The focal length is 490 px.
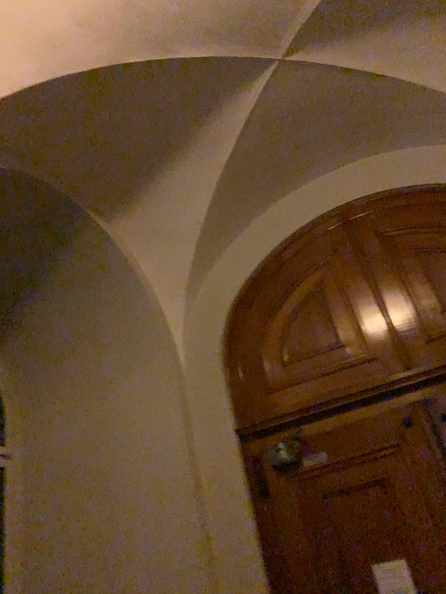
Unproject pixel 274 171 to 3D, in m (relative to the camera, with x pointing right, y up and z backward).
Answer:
(0.44, 0.99, -4.12)

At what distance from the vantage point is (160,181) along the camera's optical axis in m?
3.81

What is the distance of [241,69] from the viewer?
3.23 metres

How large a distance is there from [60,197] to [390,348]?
260cm

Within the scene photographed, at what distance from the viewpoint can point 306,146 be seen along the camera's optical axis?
3.95 metres

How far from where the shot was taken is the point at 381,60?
331 cm

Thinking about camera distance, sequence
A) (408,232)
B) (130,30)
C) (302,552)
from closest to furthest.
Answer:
(130,30)
(302,552)
(408,232)

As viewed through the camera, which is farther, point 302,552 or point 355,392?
point 355,392

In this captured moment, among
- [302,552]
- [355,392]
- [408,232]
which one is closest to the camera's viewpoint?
[302,552]

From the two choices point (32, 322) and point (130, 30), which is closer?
point (130, 30)

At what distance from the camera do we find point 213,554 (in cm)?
337

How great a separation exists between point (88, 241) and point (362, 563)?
2919 mm

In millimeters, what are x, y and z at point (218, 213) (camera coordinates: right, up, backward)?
(-30, 652, -4160)

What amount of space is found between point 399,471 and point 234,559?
1.27 m

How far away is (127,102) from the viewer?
315cm

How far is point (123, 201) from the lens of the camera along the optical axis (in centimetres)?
388

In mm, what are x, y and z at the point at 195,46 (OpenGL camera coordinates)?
(-162, 1482, -2994)

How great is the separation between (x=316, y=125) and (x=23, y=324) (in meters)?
2.86

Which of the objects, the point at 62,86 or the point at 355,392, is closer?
the point at 62,86

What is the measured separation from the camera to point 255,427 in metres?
3.73

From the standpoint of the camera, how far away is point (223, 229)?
14.3ft

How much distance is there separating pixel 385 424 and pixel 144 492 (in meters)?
1.78

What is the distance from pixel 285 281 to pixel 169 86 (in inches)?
70.5
